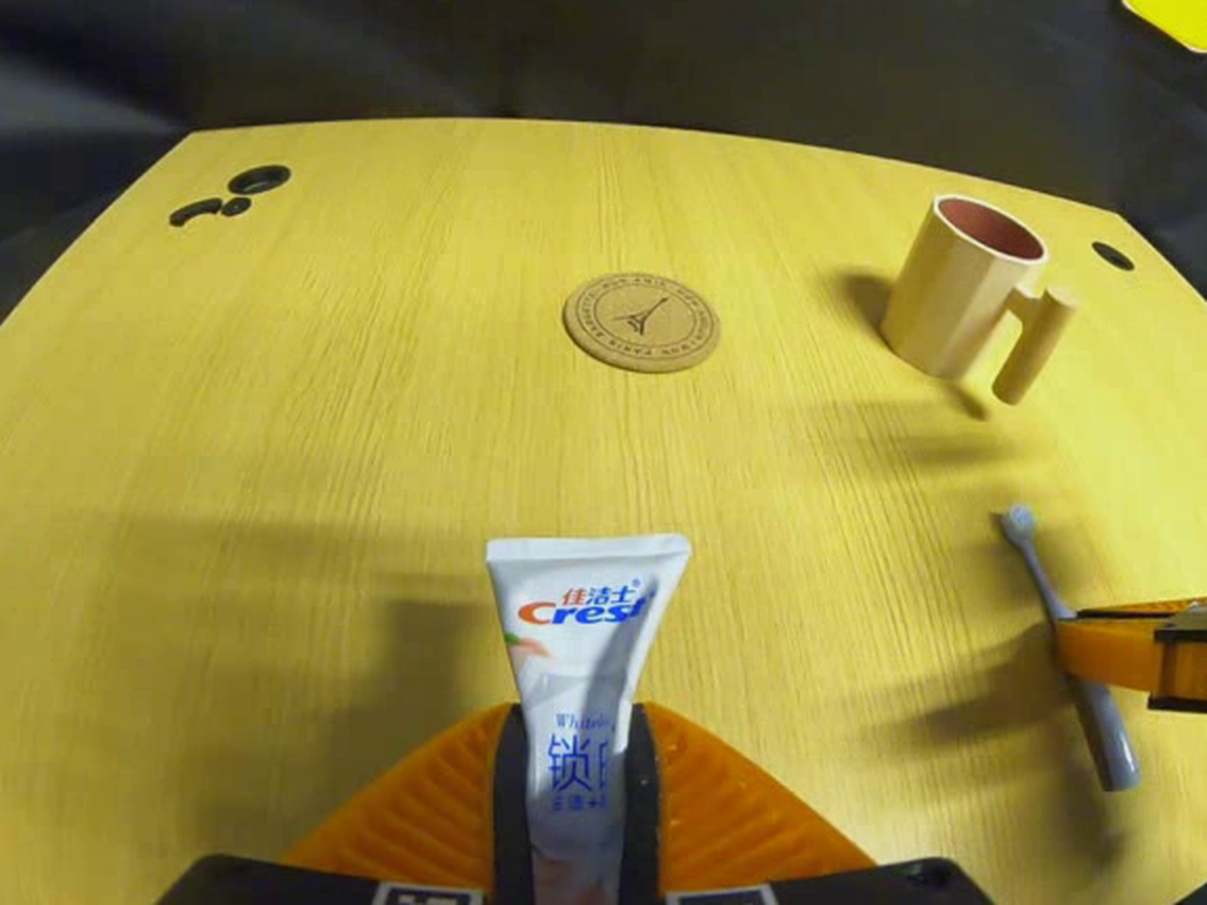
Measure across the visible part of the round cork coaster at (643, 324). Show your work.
Physical size ~ 9.5 cm
Edges: (561, 323), (718, 323)
Size in the image = 718 - 561 = 157 px
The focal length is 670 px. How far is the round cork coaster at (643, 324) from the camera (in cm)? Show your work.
Distance from the camera = focal length * physical size / size in the image = 670 * 9.5 / 157 = 40.5 cm
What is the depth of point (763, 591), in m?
0.272
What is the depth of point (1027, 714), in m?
0.233
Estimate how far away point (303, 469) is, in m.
0.290
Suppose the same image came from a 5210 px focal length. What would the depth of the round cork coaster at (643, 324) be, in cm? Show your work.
Distance from the camera = focal length * physical size / size in the image = 5210 * 9.5 / 157 = 315.3 cm
